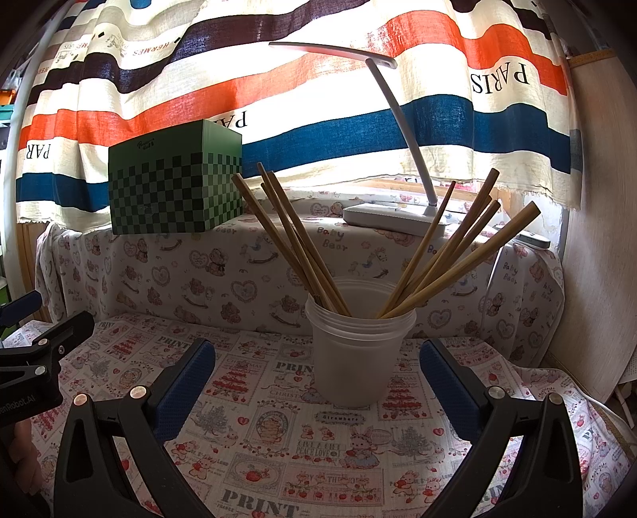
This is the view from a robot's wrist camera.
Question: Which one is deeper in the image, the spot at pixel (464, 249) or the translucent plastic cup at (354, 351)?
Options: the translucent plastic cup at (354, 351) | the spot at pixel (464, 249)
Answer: the translucent plastic cup at (354, 351)

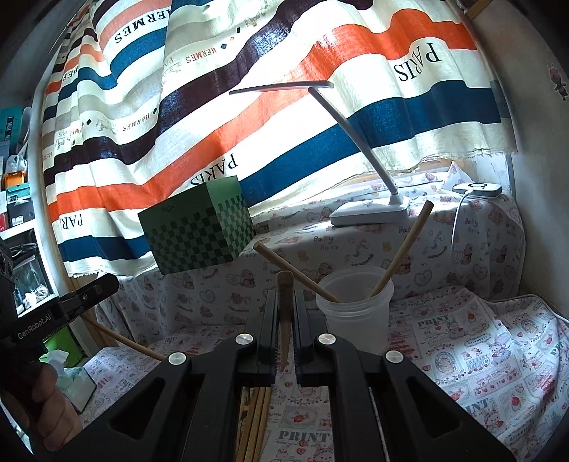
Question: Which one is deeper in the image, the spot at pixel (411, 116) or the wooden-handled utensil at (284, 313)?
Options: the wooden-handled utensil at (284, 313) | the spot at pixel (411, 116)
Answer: the spot at pixel (411, 116)

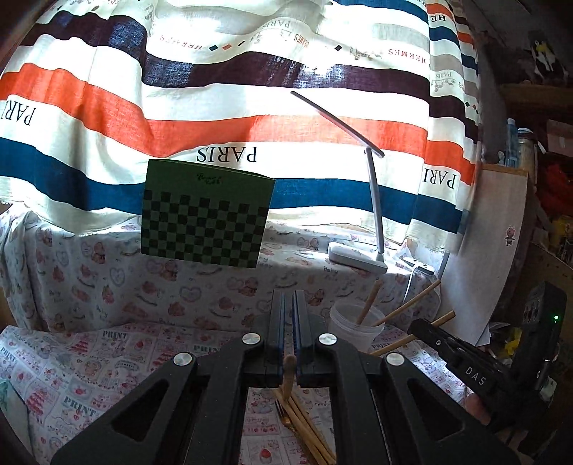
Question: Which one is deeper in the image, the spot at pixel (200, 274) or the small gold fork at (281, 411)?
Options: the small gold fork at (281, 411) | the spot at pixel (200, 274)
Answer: the spot at pixel (200, 274)

